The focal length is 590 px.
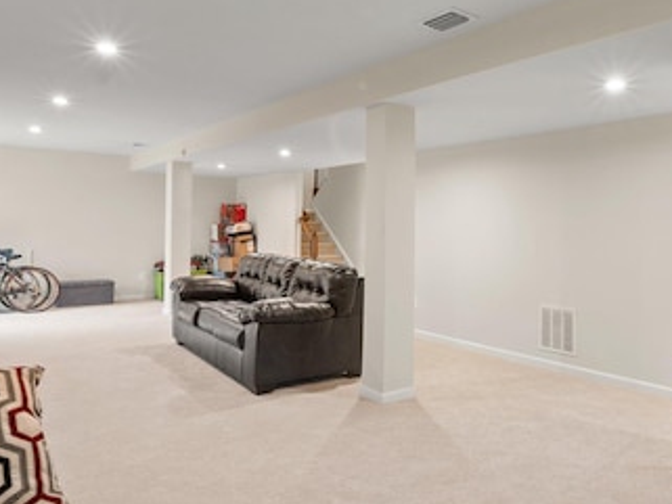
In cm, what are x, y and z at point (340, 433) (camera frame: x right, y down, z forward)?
(5, 114, 380)

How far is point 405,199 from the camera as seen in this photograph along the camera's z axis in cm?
453

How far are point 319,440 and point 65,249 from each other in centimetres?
782

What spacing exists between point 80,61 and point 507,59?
310 cm

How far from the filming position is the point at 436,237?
6881 mm

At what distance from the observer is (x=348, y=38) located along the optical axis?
12.1ft

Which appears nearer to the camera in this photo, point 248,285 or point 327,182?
point 248,285

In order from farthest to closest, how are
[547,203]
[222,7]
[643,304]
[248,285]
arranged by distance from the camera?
[248,285]
[547,203]
[643,304]
[222,7]

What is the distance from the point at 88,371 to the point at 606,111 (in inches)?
192

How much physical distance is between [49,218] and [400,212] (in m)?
7.43

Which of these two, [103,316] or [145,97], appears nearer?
[145,97]

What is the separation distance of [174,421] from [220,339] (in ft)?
4.09

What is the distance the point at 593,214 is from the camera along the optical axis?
492 cm

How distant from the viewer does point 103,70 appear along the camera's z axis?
4.79 m

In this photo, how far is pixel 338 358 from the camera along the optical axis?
16.9ft

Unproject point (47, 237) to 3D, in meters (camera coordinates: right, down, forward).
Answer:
(-4.36, -0.24, 10.12)

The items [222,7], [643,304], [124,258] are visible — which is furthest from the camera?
[124,258]

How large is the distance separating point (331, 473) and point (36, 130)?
21.7ft

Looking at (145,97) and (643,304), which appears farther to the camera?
(145,97)

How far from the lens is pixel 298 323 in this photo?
4890 mm

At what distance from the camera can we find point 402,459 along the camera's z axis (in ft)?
10.9

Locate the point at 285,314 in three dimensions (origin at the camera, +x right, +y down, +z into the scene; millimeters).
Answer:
(-358, 489, 4812)

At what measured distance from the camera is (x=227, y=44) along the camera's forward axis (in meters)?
4.01
